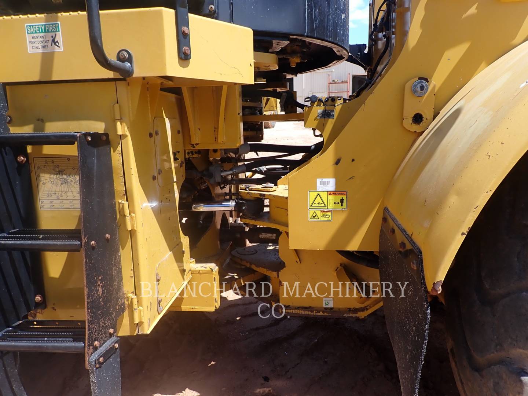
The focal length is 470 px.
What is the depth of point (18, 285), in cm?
240.3
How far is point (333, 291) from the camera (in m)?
3.158
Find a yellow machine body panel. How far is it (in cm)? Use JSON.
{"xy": [63, 191], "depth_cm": 241.0}
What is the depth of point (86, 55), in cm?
222.0
